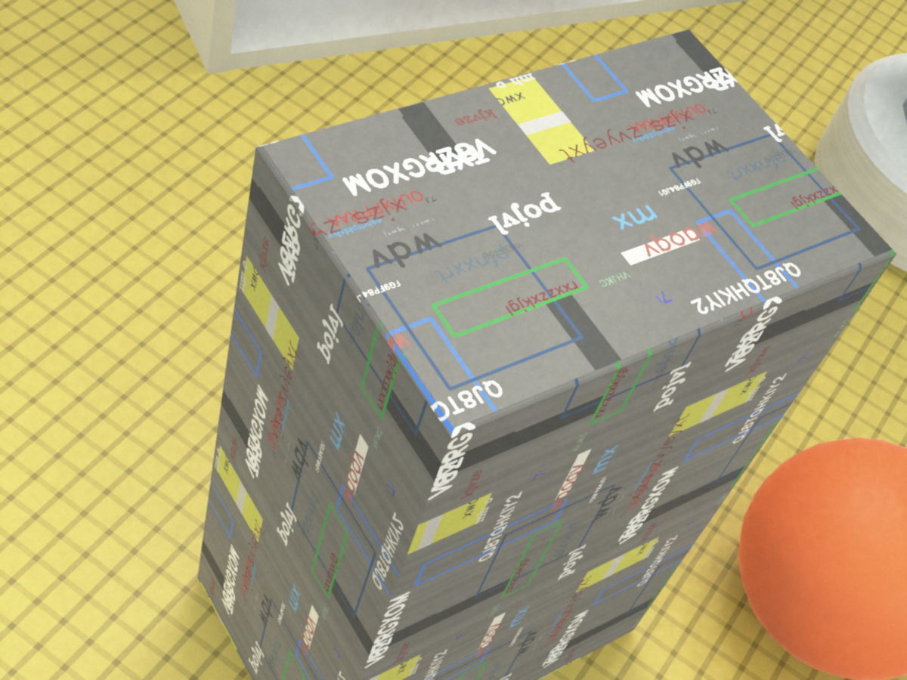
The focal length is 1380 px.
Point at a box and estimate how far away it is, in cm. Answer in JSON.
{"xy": [511, 363], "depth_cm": 20.9}
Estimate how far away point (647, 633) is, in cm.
36.1
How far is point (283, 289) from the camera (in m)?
0.24
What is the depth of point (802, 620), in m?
0.34
